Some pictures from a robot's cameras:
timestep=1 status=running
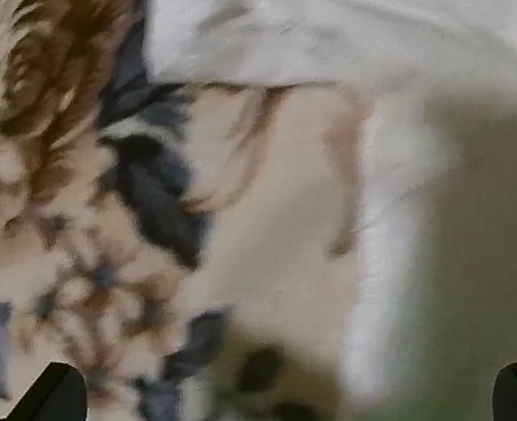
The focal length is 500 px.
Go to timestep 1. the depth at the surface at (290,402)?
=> Around 0.143 m.
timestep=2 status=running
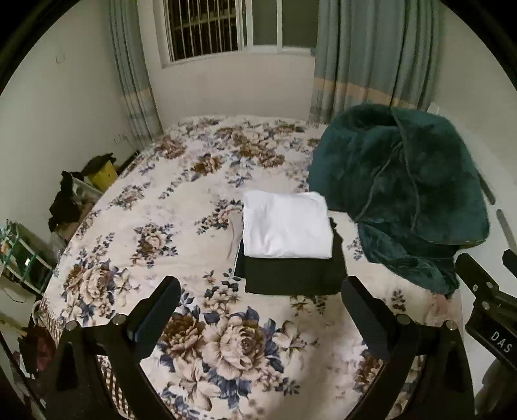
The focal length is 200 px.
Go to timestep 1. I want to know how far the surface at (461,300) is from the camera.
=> I'd estimate 0.131 m.
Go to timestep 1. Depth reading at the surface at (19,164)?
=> Approximately 0.192 m.
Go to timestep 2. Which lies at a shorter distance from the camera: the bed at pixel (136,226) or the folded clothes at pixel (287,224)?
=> The nearer one is the folded clothes.
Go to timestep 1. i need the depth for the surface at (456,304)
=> About 0.132 m.
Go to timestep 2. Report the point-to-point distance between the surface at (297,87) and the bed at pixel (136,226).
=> That's roughly 1.348 m.
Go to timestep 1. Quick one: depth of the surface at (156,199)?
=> 0.169 m from the camera.
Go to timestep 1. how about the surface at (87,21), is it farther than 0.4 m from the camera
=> no
